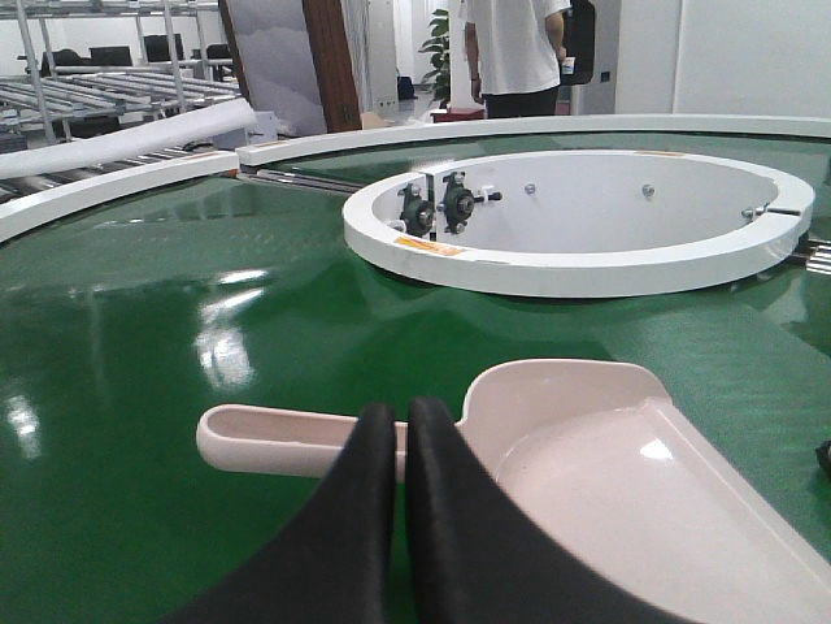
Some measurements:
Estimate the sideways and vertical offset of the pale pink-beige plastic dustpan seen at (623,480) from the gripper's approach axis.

Shift 13.0 cm to the right and 16.8 cm down.

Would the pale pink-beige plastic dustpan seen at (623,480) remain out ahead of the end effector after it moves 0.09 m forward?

Yep.

